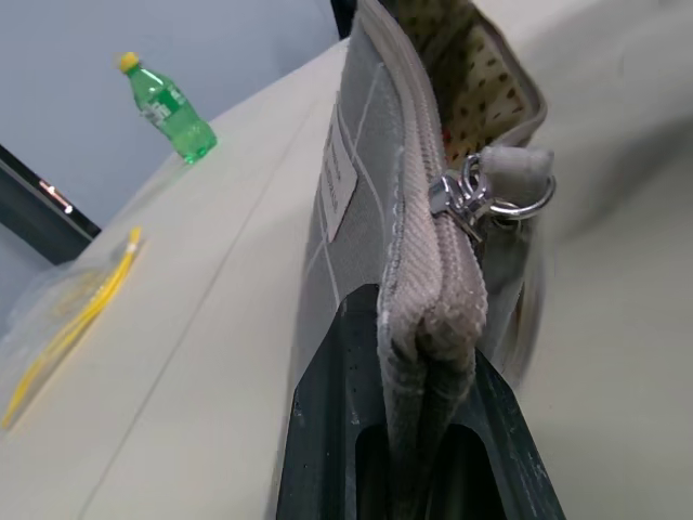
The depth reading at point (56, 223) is 78.3 cm.
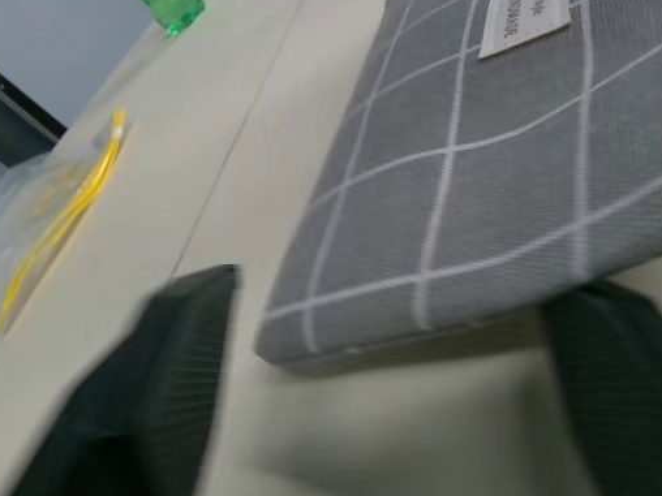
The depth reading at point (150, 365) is 6.8 cm.
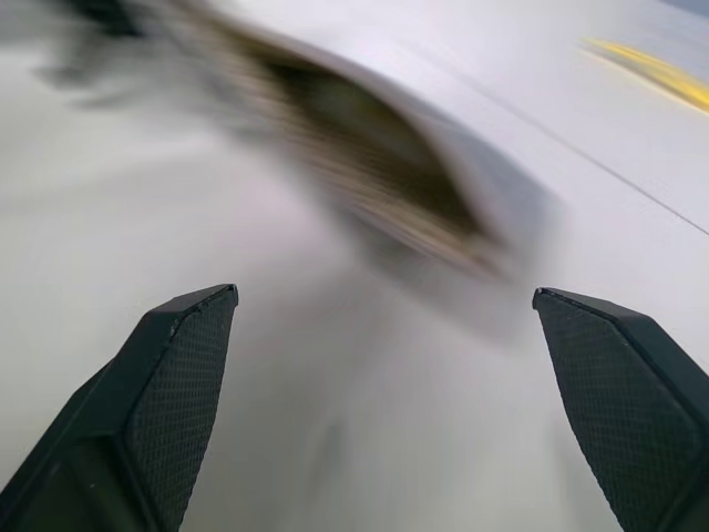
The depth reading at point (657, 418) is 6.4 cm.
